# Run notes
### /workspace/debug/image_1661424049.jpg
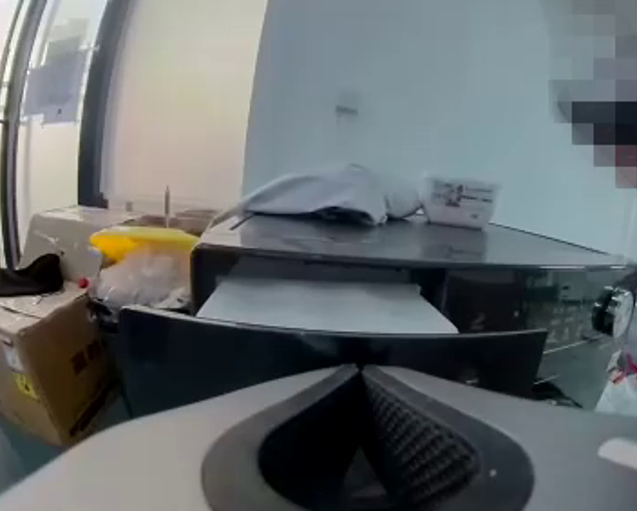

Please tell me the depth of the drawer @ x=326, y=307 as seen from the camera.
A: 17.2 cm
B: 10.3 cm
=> A
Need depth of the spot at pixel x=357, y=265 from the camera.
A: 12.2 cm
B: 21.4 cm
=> B
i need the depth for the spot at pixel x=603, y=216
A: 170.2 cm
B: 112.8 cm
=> B
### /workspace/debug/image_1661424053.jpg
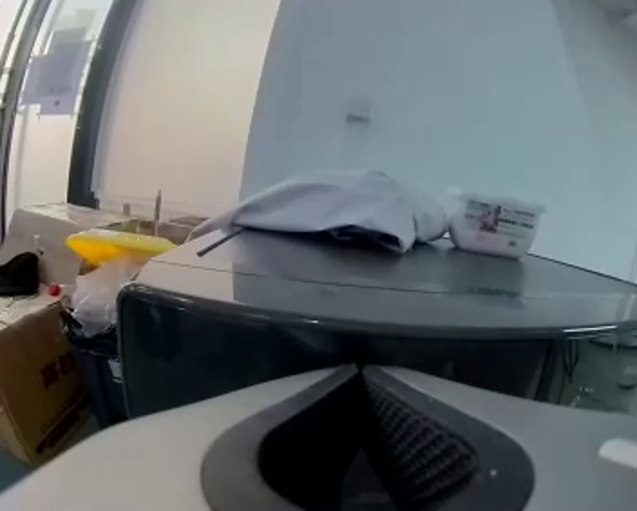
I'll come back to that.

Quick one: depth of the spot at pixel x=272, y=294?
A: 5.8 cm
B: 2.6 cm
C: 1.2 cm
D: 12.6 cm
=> D
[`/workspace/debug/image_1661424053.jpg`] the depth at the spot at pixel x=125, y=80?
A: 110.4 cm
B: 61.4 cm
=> A
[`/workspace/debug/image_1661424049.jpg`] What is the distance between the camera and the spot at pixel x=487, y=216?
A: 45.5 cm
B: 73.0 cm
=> A
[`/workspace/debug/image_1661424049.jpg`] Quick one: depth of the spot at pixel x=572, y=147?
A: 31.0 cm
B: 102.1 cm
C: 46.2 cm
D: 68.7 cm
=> B
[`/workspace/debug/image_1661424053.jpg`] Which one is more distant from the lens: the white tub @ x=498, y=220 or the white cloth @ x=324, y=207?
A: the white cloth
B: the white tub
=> B
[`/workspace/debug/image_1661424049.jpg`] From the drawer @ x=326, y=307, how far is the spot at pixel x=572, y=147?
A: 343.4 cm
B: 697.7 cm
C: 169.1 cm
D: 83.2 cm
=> C
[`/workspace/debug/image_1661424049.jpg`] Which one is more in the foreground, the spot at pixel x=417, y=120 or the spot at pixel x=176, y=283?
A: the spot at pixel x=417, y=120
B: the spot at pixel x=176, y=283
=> B
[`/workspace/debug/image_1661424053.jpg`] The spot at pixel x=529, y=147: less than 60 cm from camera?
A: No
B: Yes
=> A
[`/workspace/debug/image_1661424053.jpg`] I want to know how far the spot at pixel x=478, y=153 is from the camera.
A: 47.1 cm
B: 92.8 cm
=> B
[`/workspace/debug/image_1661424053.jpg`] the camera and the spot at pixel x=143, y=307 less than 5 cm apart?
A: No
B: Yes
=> A
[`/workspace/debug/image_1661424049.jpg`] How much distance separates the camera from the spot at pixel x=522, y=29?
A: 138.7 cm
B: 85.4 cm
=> B
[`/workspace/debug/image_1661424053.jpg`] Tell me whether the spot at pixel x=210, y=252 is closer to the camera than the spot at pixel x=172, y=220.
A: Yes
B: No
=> A
